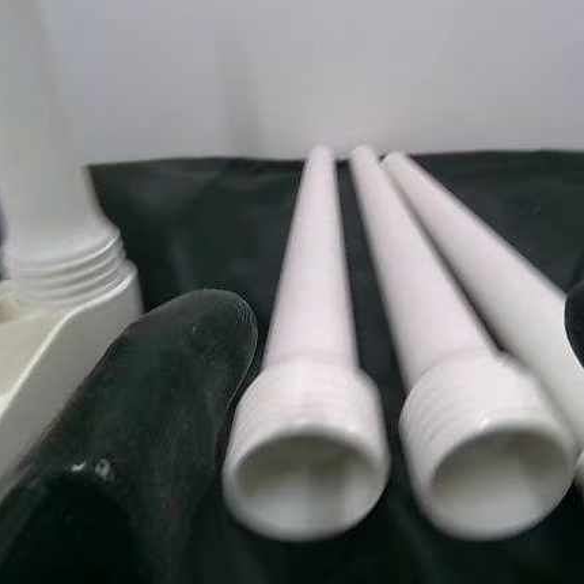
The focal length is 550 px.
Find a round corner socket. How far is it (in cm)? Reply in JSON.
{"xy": [307, 462], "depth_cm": 19.5}
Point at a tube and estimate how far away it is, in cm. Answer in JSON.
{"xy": [482, 476], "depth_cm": 19.2}
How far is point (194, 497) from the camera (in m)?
0.073
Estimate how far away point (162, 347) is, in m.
0.072
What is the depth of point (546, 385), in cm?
19.6
